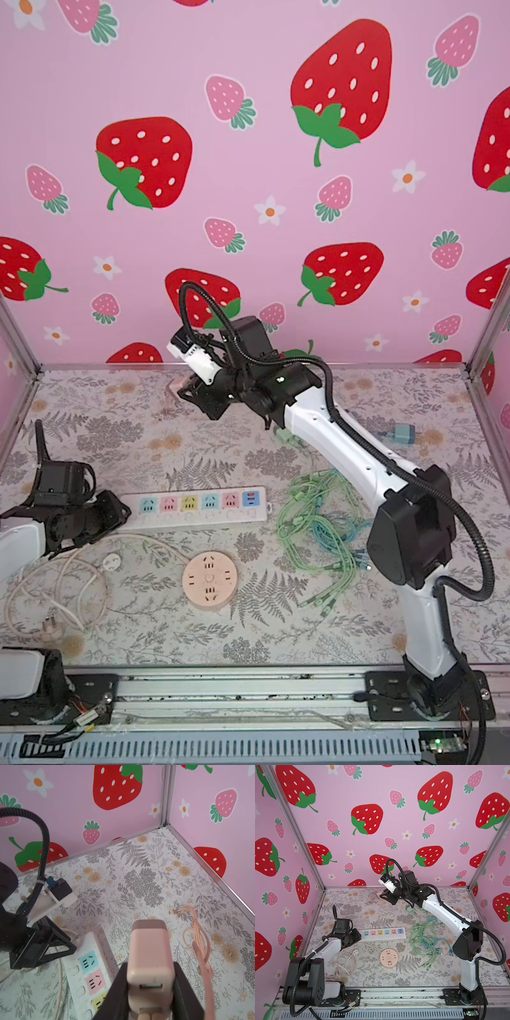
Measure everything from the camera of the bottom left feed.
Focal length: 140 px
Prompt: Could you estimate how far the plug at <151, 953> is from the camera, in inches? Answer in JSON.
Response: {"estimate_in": 3}

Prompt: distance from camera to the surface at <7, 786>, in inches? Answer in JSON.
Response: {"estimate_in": 16}

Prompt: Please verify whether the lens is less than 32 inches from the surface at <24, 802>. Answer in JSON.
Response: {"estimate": true}

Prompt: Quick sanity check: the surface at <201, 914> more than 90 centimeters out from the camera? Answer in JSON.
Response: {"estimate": false}

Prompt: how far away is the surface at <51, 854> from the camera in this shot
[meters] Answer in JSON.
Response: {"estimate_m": 0.59}

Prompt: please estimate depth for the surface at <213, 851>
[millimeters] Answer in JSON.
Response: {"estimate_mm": 450}

